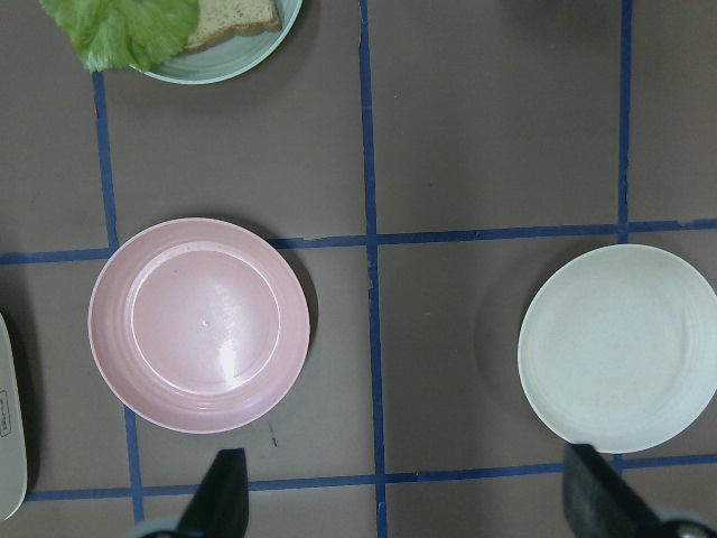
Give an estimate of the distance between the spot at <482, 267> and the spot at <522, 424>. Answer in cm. ~16.6 centimeters.
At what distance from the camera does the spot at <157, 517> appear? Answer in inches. ~20.7 inches.
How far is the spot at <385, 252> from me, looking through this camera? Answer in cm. ~50.1 centimeters.
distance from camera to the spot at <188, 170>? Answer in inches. ~19.2 inches.
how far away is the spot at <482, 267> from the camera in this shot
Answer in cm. ~50.5 centimeters.
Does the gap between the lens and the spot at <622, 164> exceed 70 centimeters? No.
